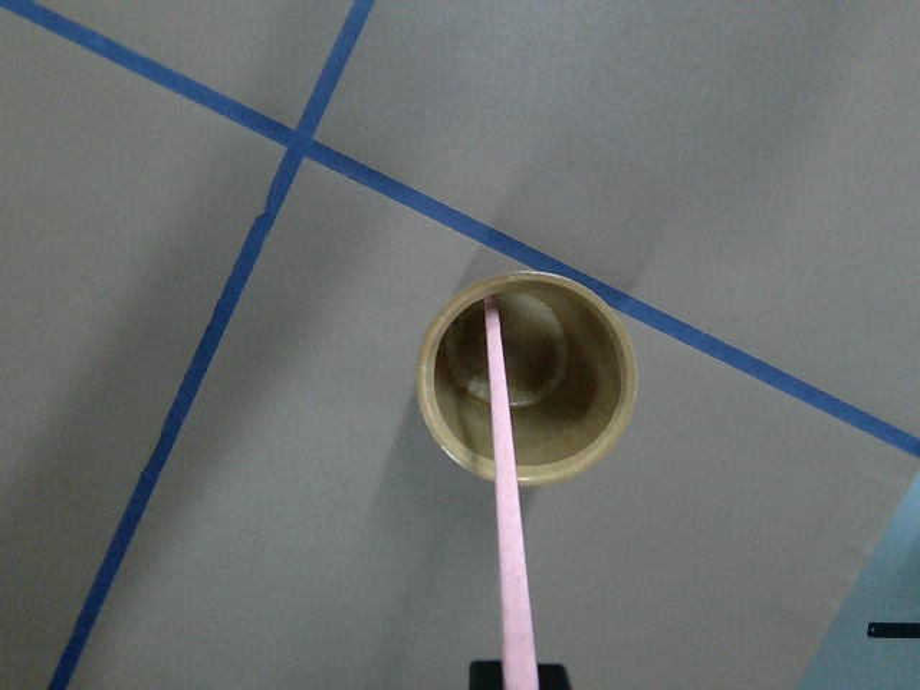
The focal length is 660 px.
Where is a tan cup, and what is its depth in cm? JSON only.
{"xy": [569, 360], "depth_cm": 34.3}
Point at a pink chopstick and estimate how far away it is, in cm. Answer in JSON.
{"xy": [519, 664], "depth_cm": 12.5}
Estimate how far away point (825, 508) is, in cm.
38.8
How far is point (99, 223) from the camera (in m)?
0.366
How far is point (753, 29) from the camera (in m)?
0.359
